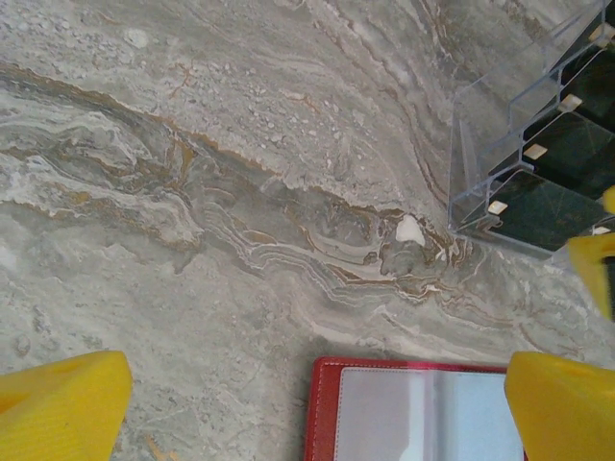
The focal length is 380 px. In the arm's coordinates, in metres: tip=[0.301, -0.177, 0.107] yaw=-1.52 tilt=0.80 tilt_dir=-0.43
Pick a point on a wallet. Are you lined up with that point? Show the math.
Wallet: pixel (375, 410)
Where the gripper would land, going straight down: (232, 350)
Offset right in the image ≈ 0.071 m
Offset up in the image ≈ -0.032 m
Image right, in the arm's axes = (cos(yaw), sin(yaw)) = (cos(-1.52), sin(-1.52)) = (0.051, -0.999)
Image up, in the arm's axes = (-sin(yaw), cos(yaw)) = (0.999, 0.051)
Move = offset right * image right + offset up * image up = 0.071 * (0.051, -0.999) + (-0.032) * (0.999, 0.051) = (-0.028, -0.073) m
New position = tip + move = (0.301, -0.177) + (-0.028, -0.073) = (0.273, -0.250) m
Distance to move = sqrt((-0.028)^2 + (-0.073)^2) = 0.078 m
Lined up (within 0.02 m)? 0.078 >= 0.02, so no
